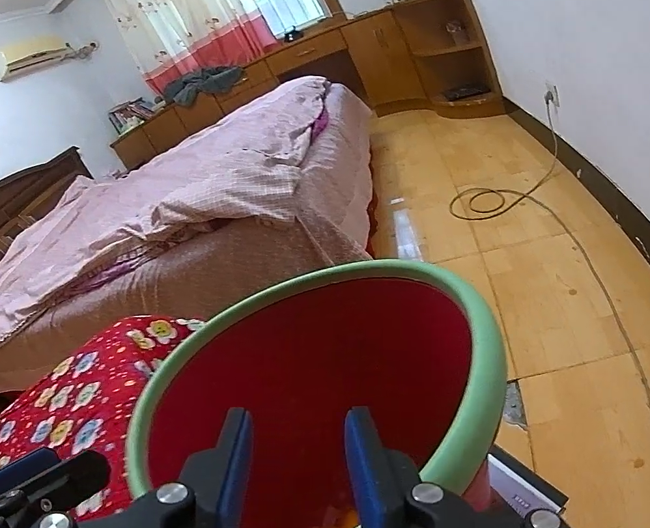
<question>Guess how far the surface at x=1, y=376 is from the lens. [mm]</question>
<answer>It's about 1310 millimetres away.</answer>
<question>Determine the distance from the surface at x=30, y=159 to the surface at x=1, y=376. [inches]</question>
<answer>That's roughly 74.4 inches.</answer>
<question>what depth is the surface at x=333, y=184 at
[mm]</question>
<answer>Maybe 1034 millimetres.</answer>
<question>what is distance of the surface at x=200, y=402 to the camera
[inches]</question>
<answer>It's 11.5 inches away.</answer>
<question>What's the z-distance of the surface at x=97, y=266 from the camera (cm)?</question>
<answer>Roughly 101.0 centimetres from the viewpoint.</answer>
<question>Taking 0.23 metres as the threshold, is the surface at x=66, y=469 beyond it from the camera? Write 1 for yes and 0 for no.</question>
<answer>0</answer>
